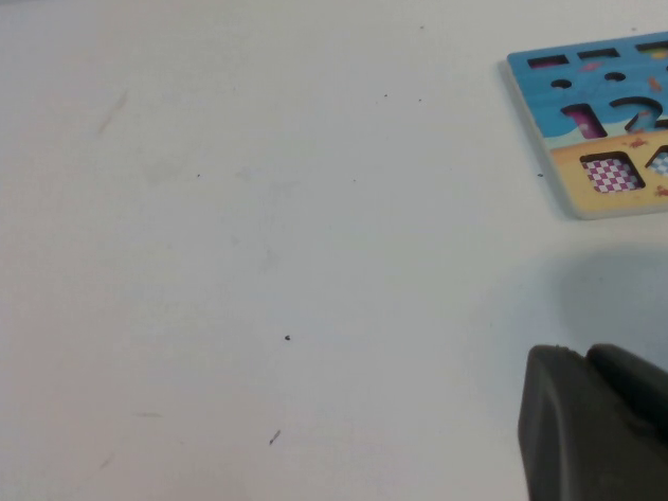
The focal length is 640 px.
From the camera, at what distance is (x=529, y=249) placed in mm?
294

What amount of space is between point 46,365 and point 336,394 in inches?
5.12

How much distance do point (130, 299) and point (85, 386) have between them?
50 mm

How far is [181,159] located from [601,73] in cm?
25.7

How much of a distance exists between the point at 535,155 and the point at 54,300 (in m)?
0.256

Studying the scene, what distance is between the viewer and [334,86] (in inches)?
17.11

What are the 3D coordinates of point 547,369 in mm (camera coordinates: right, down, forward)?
(34, 19, 104)

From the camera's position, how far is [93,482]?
0.236 metres

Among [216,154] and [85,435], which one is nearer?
[85,435]

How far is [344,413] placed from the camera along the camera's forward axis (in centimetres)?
24.4

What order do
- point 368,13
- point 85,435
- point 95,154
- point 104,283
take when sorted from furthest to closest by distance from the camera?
1. point 368,13
2. point 95,154
3. point 104,283
4. point 85,435

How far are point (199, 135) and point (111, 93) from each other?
104 mm

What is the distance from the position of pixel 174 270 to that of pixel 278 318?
0.219ft

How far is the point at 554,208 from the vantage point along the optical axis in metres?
0.312

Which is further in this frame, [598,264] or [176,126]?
[176,126]

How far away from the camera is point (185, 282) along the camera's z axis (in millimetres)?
310

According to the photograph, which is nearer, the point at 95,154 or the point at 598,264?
the point at 598,264

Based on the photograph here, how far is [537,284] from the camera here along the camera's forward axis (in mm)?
277

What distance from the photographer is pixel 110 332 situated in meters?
0.292

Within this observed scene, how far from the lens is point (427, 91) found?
1.356 ft

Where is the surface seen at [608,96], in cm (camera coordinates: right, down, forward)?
(15.5, -8.7, 36.8)

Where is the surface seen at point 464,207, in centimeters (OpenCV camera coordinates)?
(6.5, -2.2, 32.4)

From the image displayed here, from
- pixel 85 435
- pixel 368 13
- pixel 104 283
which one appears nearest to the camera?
pixel 85 435
